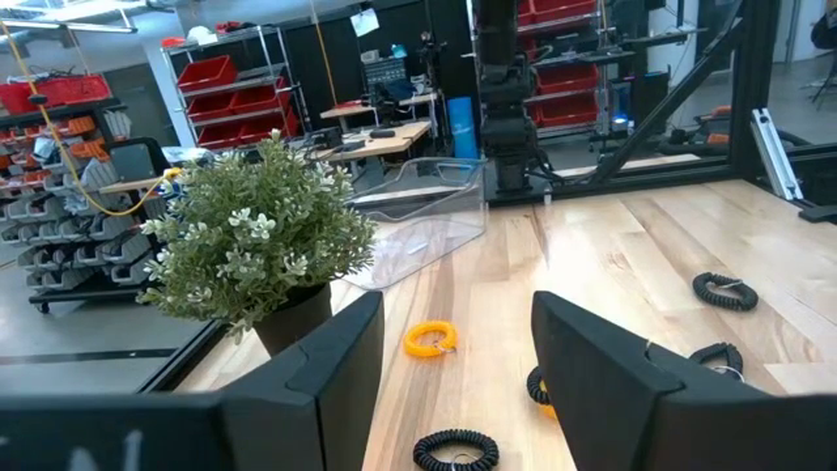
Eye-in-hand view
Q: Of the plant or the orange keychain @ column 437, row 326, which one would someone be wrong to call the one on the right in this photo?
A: the plant
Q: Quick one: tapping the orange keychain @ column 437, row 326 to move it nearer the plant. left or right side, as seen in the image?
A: right
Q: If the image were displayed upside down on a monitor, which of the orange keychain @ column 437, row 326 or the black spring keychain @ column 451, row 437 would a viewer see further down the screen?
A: the orange keychain
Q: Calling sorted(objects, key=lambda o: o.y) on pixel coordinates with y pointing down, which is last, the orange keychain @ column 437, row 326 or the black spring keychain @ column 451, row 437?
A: the black spring keychain
